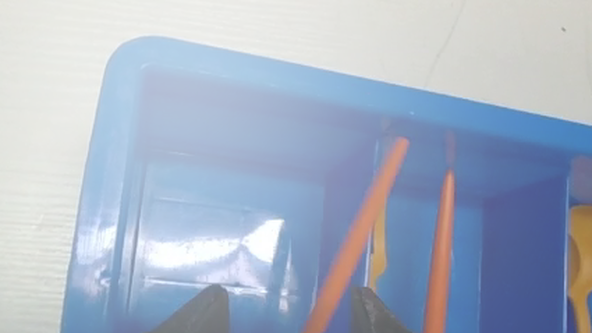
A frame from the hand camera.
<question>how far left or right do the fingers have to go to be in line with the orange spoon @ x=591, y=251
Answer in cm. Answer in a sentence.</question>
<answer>Compared with the fingertips, the orange spoon @ x=591, y=251 sits off to the side by 14.2 cm right.</answer>
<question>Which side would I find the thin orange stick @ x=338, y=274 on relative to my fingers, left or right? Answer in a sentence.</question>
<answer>To reach the thin orange stick @ x=338, y=274, the hand has to go right.</answer>
